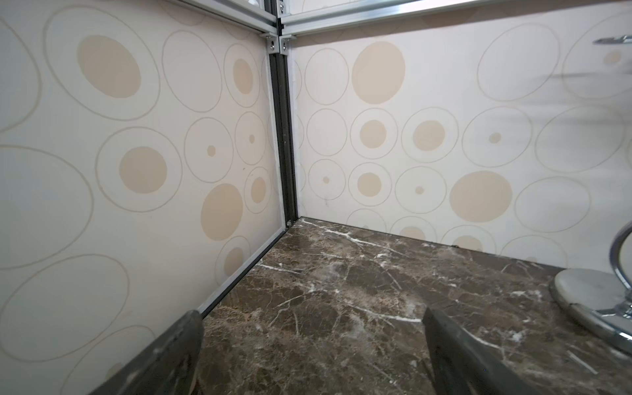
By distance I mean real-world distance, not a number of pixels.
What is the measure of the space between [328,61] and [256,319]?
0.480 metres

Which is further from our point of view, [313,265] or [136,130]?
[313,265]

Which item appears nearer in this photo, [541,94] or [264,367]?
[264,367]

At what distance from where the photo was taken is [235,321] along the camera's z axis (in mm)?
327

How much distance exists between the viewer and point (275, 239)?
1.922ft

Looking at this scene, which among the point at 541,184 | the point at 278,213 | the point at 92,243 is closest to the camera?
the point at 92,243

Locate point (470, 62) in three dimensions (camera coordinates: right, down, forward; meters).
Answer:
(0.273, -0.221, 0.383)

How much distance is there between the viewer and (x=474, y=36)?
1.207 feet

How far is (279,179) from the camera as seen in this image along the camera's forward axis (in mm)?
587

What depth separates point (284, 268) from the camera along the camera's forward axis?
422 millimetres

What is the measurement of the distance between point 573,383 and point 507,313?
8.5 cm

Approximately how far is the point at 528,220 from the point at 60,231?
2.323ft

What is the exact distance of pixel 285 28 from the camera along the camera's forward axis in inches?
17.83

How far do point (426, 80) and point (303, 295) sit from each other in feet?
1.412

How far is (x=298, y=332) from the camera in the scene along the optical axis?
1.011ft

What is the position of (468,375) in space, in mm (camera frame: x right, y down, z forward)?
(48, 51, 67)

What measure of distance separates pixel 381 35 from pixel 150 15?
14.53 inches

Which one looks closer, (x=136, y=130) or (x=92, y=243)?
(x=92, y=243)

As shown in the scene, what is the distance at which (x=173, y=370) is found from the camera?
7.3 cm

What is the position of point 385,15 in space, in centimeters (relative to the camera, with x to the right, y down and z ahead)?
(12.4, -29.2, 37.8)

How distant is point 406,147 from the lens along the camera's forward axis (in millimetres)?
473

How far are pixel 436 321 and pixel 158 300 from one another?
0.379 m

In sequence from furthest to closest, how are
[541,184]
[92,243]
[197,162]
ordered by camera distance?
[541,184] > [197,162] > [92,243]
